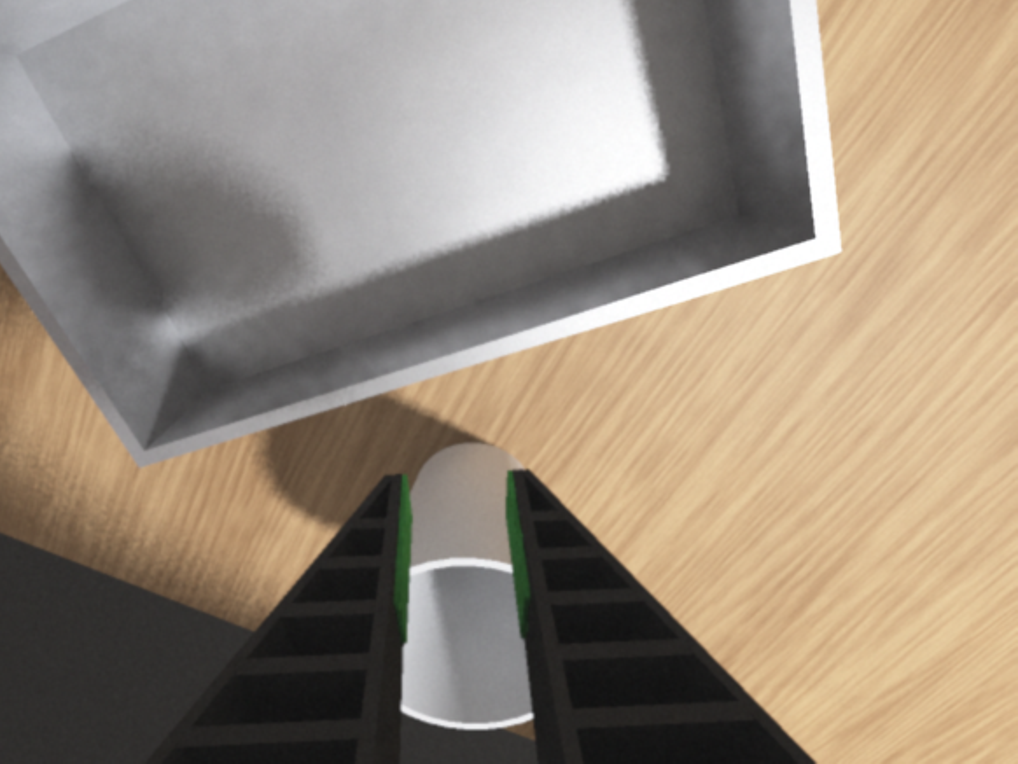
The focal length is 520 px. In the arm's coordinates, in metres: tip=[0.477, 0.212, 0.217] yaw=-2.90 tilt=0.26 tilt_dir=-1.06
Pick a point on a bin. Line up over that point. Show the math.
Bin: at (362, 144)
Where the gripper would land: (470, 318)
Gap right in the picture ≈ -0.041 m
Gap up in the picture ≈ 0.075 m
Picture right, in the arm's axes = (cos(yaw), sin(yaw)) = (cos(-2.90), sin(-2.90)) = (-0.971, -0.239)
Picture up, in the arm's axes = (-sin(yaw), cos(yaw)) = (0.239, -0.971)
Move = gap right × picture right + gap up × picture up = -0.041 × (-0.971, -0.239) + 0.075 × (0.239, -0.971) = (0.058, -0.063) m
Goal = tip + move = (0.477, 0.212) + (0.058, -0.063) = (0.535, 0.149) m
Distance to move = √(0.058² + (-0.063)²) = 0.086 m
Lined up already (within 0.02 m)? 0.086 ≥ 0.02, so no
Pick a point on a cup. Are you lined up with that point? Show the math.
Cup: at (464, 604)
Where the gripper would land: (470, 318)
Gap right in the picture ≈ -0.004 m
Gap up in the picture ≈ -0.129 m
Picture right, in the arm's axes = (cos(yaw), sin(yaw)) = (cos(-2.90), sin(-2.90)) = (-0.971, -0.239)
Picture up, in the arm's axes = (-sin(yaw), cos(yaw)) = (0.239, -0.971)
Move = gap right × picture right + gap up × picture up = -0.004 × (-0.971, -0.239) + (-0.129) × (0.239, -0.971) = (-0.027, 0.126) m
Goal = tip + move = (0.477, 0.212) + (-0.027, 0.126) = (0.450, 0.338) m
Distance to move = √((-0.027)² + 0.126²) = 0.129 m
Lined up (within 0.02 m)? 0.129 ≥ 0.02, so no
